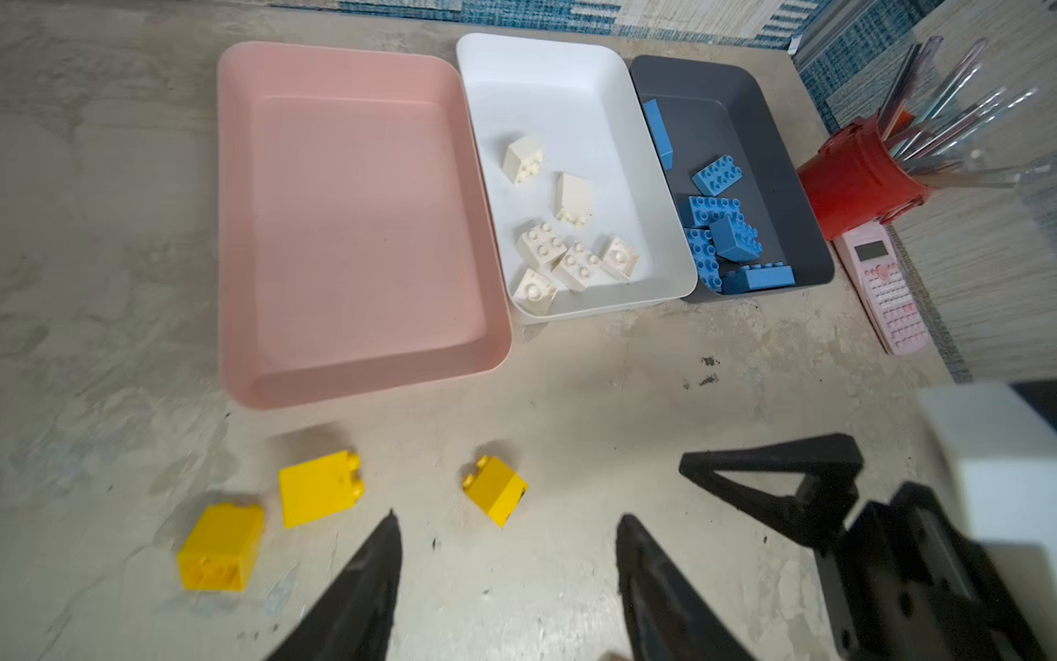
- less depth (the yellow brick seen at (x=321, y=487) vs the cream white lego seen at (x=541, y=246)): The yellow brick
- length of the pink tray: 26.8 centimetres
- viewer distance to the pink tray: 29.4 centimetres
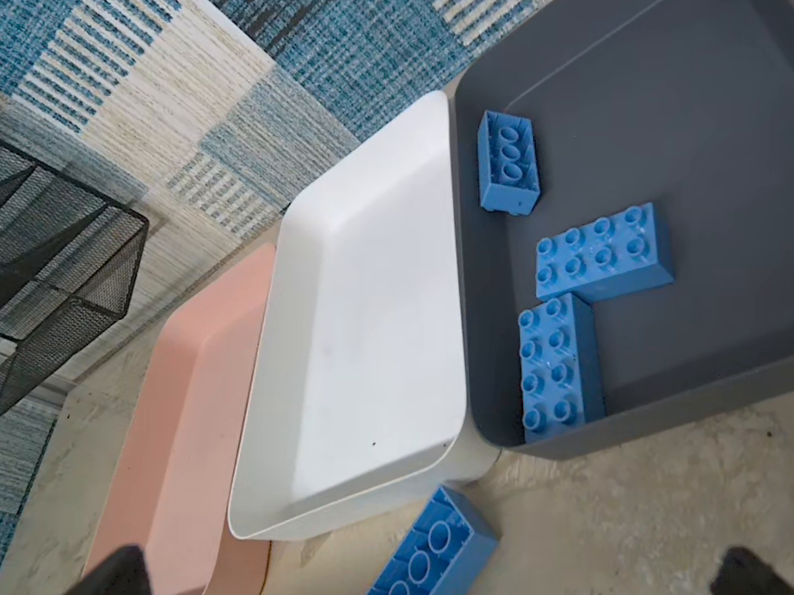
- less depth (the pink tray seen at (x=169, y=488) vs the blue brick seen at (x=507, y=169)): The blue brick
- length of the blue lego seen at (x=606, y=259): 6.4 centimetres
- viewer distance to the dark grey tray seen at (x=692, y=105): 31.3 centimetres
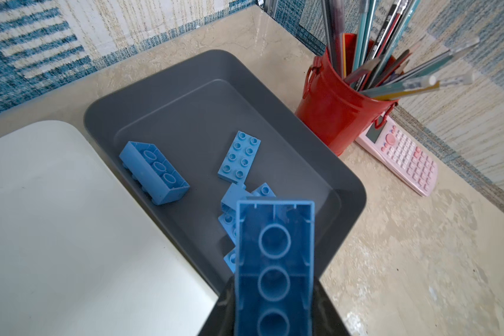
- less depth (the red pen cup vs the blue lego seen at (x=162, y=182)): The blue lego
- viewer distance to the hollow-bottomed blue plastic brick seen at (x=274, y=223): 8.2 centimetres
